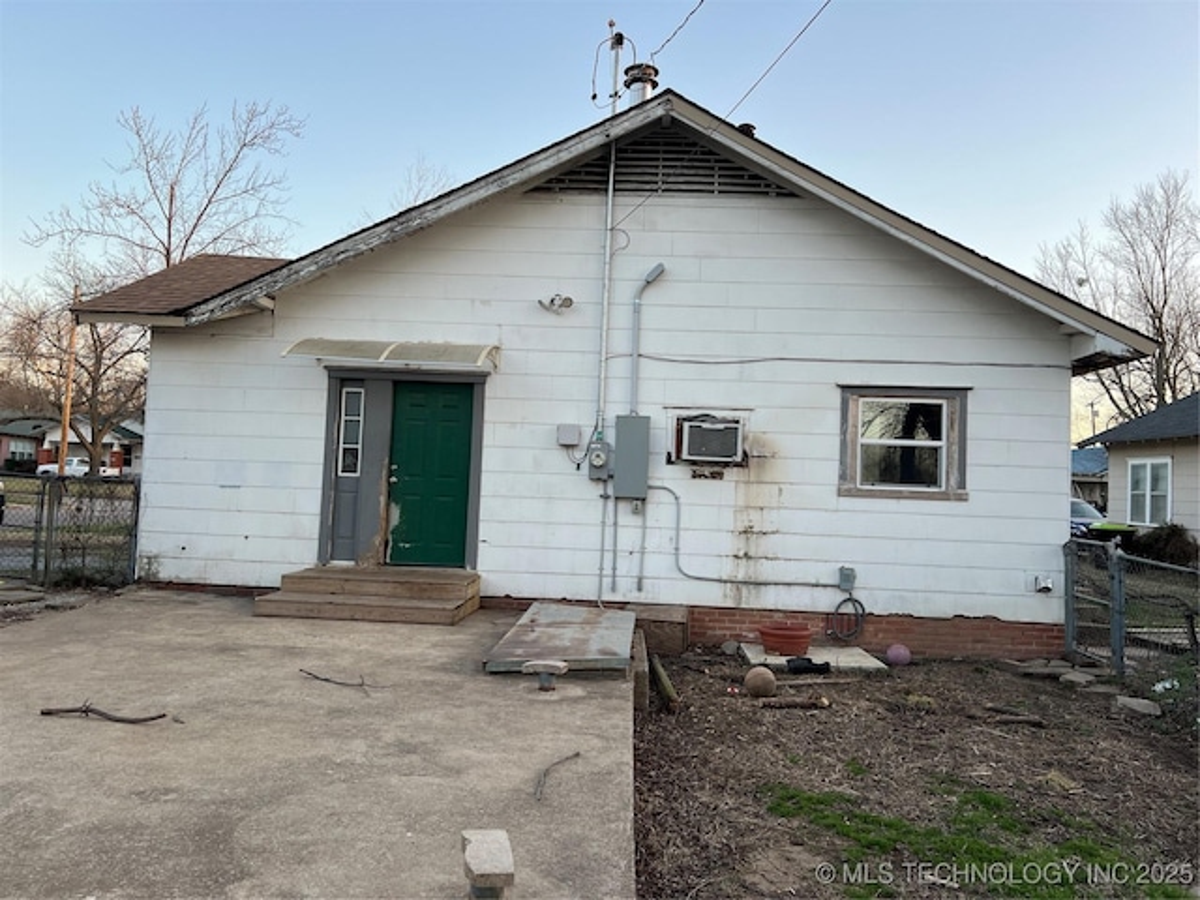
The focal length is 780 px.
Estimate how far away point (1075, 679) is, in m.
6.969
